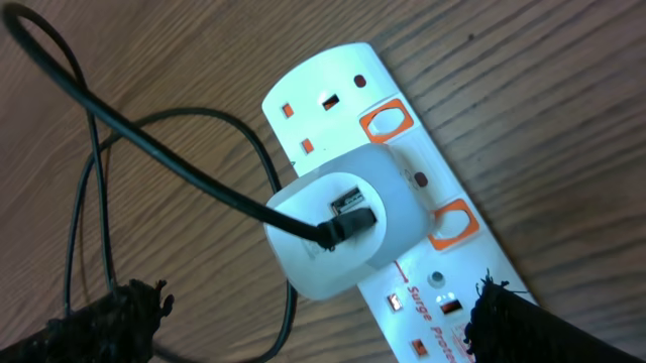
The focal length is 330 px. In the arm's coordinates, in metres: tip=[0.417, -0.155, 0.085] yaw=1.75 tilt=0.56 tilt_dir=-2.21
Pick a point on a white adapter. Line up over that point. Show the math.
White adapter: pixel (355, 264)
Spot straight below the gripper: (353, 268)
Error right in the image ≈ 0.000 m
Error up in the image ≈ 0.002 m
Image right, in the arm's axes = (cos(yaw), sin(yaw)) = (cos(1.75), sin(1.75)) = (-0.178, 0.984)
Image up, in the arm's axes = (-sin(yaw), cos(yaw)) = (-0.984, -0.178)
Move = error right · image right + error up · image up = 0.000 · (-0.178, 0.984) + 0.002 · (-0.984, -0.178) = (-0.002, 0.000) m
Target = tip + move = (0.417, -0.155) + (-0.002, 0.000) = (0.415, -0.155) m
Distance to move = √((-0.002)² + 0.000²) = 0.002 m
Lined up before moving (within 0.02 m)? 0.002 < 0.02, so yes
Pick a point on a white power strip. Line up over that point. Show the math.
White power strip: pixel (343, 75)
Spot straight below the gripper: (353, 268)
Error right in the image ≈ -0.017 m
Error up in the image ≈ 0.084 m
Image right, in the arm's axes = (cos(yaw), sin(yaw)) = (cos(1.75), sin(1.75)) = (-0.178, 0.984)
Image up, in the arm's axes = (-sin(yaw), cos(yaw)) = (-0.984, -0.178)
Move = error right · image right + error up · image up = -0.017 · (-0.178, 0.984) + 0.084 · (-0.984, -0.178) = (-0.080, -0.032) m
Target = tip + move = (0.417, -0.155) + (-0.080, -0.032) = (0.337, -0.187) m
Distance to move = √((-0.080)² + (-0.032)²) = 0.086 m
Lined up before moving (within 0.02 m)? 0.086 ≥ 0.02, so no
